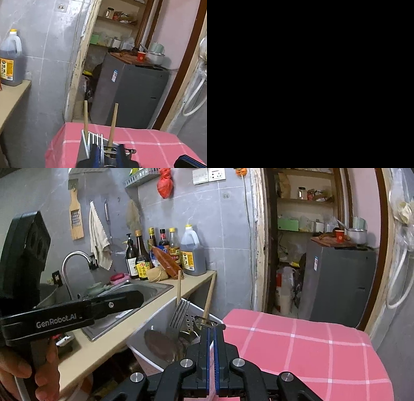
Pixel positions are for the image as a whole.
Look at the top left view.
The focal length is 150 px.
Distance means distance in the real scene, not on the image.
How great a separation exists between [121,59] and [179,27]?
69.6 cm

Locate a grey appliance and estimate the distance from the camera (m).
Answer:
(129, 95), 1.237 m

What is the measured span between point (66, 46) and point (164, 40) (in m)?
1.240

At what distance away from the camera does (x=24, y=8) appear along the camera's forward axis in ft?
1.822

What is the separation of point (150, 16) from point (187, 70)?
1.241 m

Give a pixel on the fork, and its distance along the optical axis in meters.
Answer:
[92,139], 0.194 meters

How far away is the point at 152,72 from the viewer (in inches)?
48.35

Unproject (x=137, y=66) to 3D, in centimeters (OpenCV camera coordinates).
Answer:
(27.1, -15.1, 117.1)

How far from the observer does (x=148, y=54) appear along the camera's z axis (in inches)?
53.10

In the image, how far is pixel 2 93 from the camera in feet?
1.652

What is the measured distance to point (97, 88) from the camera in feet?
5.371

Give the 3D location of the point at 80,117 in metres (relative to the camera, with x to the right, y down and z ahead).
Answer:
(-0.287, 0.411, 1.805)

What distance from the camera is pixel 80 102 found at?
5.710ft

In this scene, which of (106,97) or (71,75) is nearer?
(71,75)

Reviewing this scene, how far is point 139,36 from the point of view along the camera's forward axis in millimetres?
1917

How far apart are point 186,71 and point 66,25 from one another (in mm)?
793

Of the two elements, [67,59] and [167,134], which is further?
[67,59]

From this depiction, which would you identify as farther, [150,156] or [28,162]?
[28,162]

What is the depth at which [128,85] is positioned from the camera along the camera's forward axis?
1.201 metres
